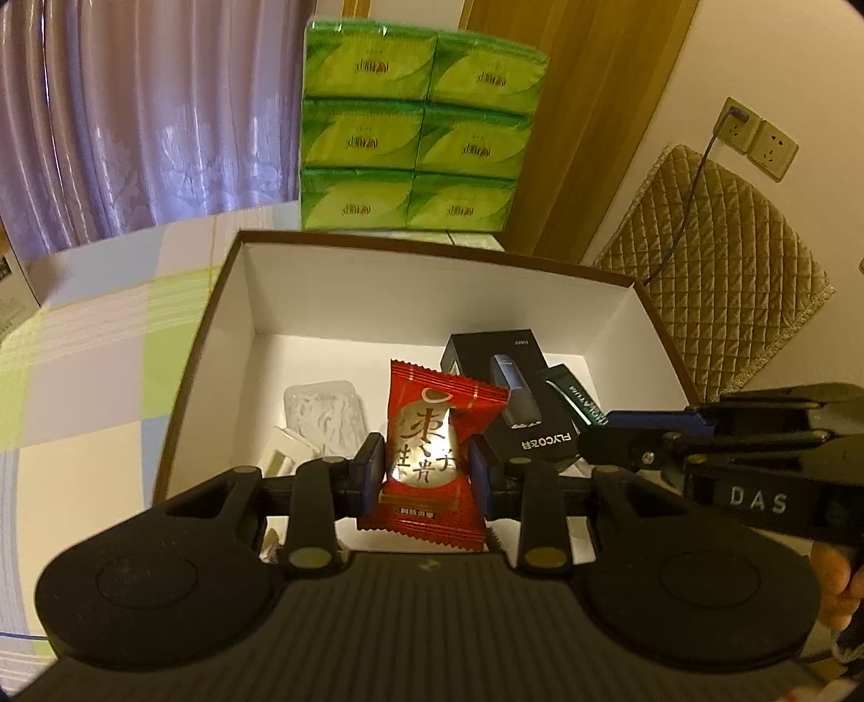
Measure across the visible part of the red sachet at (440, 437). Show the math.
Real size ≈ 6.6 cm
Endpoints: (419, 538), (454, 375)
Apparent size = √((454 - 419)² + (538 - 375)²) = 167 px
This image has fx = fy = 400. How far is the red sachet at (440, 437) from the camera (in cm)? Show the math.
Distance from the camera = focal length · real size / apparent size = 400 · 6.6 / 167 = 15.8 cm
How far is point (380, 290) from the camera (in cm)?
32.0
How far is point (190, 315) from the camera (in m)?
0.342
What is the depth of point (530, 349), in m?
0.346
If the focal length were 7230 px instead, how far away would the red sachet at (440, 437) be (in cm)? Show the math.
Distance from the camera = focal length · real size / apparent size = 7230 · 6.6 / 167 = 285.7 cm
